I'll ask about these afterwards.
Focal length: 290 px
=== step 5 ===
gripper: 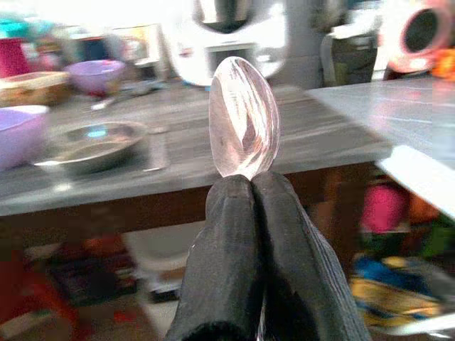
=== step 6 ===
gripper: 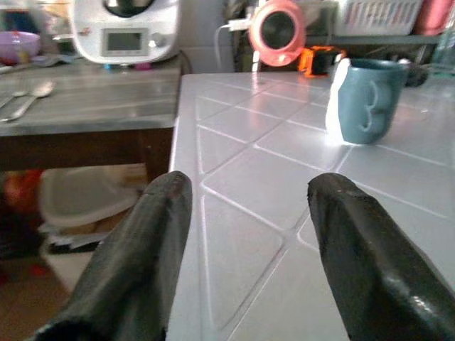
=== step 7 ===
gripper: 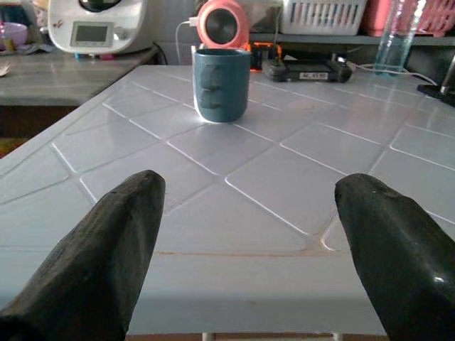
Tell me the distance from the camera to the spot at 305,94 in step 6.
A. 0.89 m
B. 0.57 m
B.

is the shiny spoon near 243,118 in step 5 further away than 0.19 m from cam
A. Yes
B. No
B.

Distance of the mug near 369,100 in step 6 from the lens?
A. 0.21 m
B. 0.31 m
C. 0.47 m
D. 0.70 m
B.

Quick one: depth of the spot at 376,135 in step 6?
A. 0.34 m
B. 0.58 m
A.

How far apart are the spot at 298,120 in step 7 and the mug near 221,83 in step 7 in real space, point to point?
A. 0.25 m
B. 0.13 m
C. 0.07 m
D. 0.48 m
B.

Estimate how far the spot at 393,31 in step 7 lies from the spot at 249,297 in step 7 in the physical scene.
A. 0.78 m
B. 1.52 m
A.

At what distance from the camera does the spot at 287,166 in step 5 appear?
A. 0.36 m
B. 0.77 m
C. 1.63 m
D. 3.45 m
A.

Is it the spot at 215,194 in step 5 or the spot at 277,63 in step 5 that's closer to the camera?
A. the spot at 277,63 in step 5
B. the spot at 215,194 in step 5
B.

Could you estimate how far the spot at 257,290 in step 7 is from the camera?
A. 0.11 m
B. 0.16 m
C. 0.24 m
B.

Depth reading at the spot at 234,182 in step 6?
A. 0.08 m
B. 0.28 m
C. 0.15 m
B.

